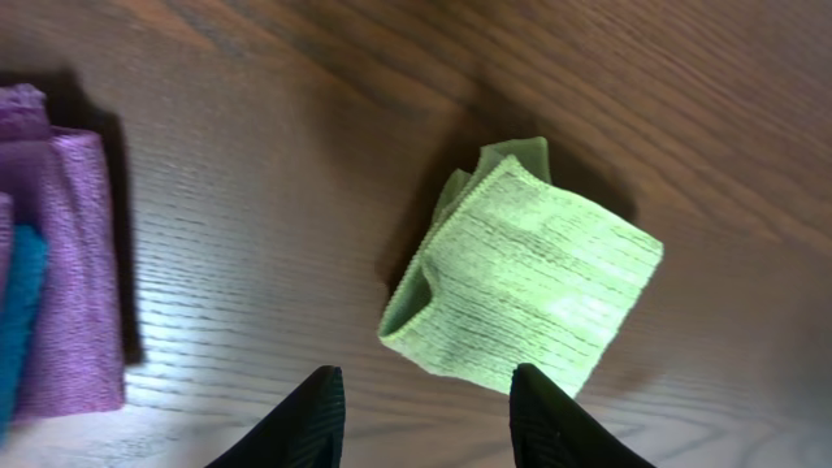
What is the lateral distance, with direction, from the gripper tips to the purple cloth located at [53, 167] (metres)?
Left: 0.13 m

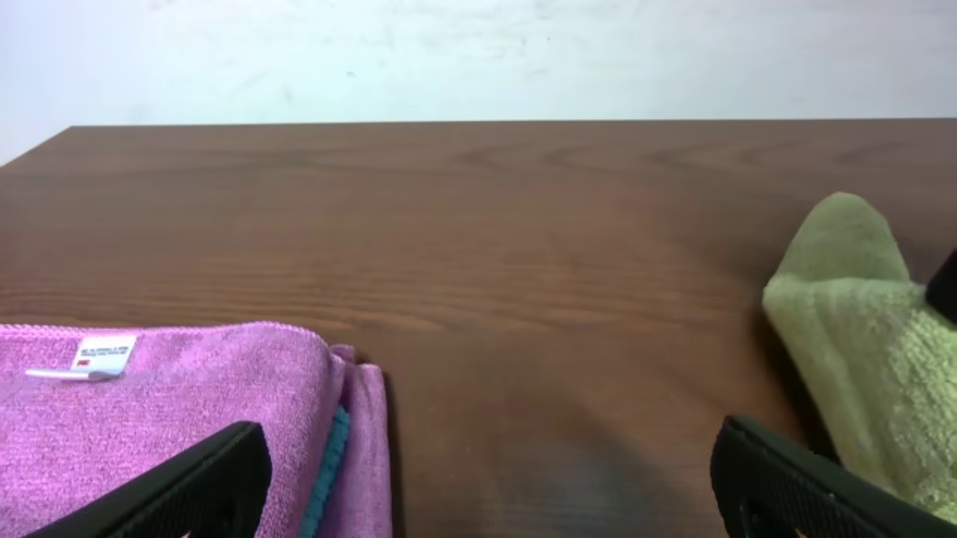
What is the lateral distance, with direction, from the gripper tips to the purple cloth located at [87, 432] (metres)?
Left: 0.14 m

